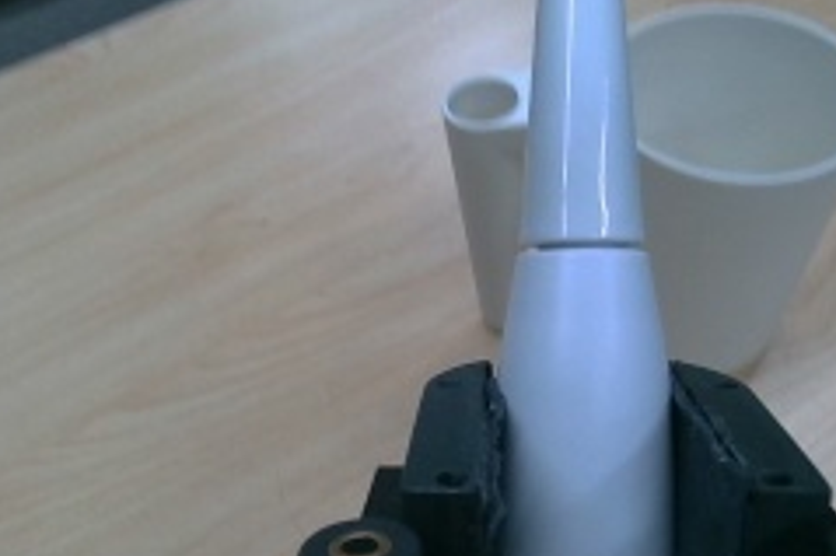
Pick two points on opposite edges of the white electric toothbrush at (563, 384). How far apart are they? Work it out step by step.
True span ≈ 2.1 cm
Edges: (501, 384), (666, 384)
Span in pixels = 666 - 501 = 165 px
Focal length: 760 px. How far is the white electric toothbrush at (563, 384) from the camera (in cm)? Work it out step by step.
Distance = focal length * true span / span in pixels = 760 * 2.1 / 165 = 9.7 cm
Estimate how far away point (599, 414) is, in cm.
9.1
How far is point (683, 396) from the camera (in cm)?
9.6
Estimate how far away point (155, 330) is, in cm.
29.0
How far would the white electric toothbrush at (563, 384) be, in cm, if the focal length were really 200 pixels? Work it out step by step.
Distance = focal length * true span / span in pixels = 200 * 2.1 / 165 = 2.5 cm
